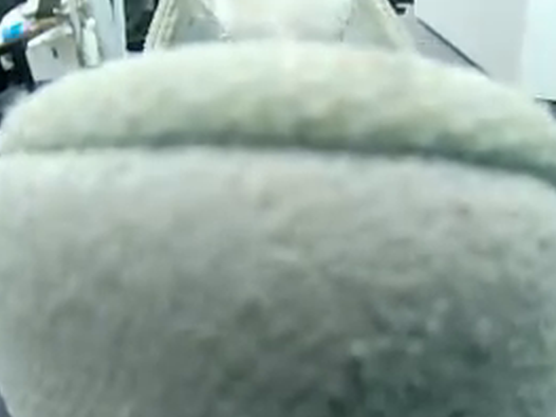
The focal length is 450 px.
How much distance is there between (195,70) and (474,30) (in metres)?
0.444

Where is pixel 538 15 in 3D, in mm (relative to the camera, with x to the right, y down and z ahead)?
(196, -161, 287)

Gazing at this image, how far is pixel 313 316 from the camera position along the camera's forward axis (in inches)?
1.49

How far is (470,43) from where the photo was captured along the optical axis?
0.416 metres

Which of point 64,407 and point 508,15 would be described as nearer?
point 64,407

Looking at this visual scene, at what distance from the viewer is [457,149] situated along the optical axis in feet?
0.132

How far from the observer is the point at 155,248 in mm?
39

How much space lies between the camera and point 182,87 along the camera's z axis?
4.2cm

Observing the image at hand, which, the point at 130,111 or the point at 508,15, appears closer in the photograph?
the point at 130,111

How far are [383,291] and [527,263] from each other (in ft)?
0.050

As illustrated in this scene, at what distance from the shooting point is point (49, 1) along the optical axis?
1.791 meters

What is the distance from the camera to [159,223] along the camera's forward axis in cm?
3.9

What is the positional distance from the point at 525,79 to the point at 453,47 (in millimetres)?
170

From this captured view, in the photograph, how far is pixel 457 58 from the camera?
436mm

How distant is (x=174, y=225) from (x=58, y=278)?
0.044 ft

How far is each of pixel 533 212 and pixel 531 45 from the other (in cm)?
34.3

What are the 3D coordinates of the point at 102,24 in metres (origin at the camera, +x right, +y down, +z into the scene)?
(-0.856, -0.917, 1.942)

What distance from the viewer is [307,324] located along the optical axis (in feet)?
0.124

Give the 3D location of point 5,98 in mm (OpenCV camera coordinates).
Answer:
(-1357, -596, 1897)
